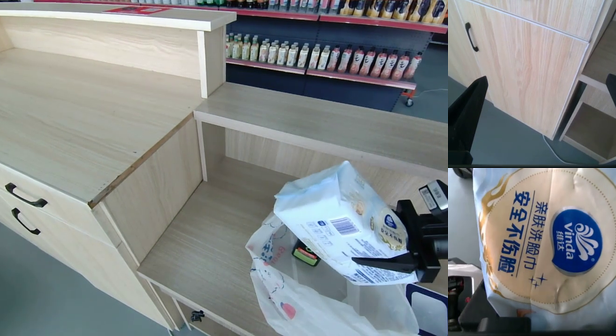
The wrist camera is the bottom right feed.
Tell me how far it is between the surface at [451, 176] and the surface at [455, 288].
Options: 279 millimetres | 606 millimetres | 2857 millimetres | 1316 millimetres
1316 millimetres

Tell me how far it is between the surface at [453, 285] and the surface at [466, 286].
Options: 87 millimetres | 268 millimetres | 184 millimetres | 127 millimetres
87 millimetres

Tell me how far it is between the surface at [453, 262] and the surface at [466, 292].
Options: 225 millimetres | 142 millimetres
225 millimetres

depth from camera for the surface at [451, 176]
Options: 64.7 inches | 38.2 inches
64.7 inches

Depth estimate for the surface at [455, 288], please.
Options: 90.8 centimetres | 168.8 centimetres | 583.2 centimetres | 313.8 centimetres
90.8 centimetres

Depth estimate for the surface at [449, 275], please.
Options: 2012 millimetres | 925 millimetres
925 millimetres

